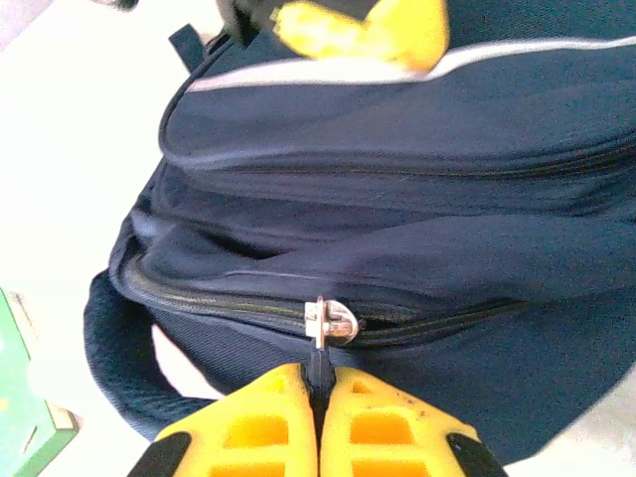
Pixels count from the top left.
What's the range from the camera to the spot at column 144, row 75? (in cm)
38.2 cm
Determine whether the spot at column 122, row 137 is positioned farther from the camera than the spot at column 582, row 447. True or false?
True
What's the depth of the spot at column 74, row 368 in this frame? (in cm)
24.4 cm
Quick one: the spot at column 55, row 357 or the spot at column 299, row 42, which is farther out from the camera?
The spot at column 55, row 357
